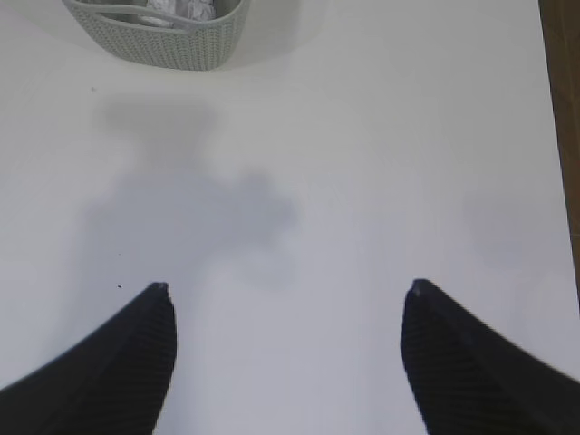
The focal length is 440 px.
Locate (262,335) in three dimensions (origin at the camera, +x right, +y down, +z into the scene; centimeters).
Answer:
(-2.4, 11.3, 36.9)

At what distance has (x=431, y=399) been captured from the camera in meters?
0.100

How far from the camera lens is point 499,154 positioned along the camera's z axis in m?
0.441

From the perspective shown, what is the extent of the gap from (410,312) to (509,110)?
412mm

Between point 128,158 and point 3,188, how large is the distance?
0.338ft

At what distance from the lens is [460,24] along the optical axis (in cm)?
47.7

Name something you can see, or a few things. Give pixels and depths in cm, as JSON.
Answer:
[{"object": "basket", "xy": [162, 36], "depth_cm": 35.5}]

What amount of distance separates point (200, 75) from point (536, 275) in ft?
1.197

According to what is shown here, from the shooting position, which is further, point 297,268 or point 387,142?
point 387,142

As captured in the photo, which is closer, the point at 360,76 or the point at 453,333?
the point at 453,333

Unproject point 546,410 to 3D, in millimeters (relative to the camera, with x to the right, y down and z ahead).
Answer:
(36, 30, 64)

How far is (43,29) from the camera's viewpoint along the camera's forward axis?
421 mm

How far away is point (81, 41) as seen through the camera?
1.385 ft

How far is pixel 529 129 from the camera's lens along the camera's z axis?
452 millimetres

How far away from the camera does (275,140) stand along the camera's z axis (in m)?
0.418

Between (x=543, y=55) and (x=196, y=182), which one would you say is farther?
(x=543, y=55)

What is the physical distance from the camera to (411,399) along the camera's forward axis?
37.0 cm

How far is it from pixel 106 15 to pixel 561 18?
152.4 cm
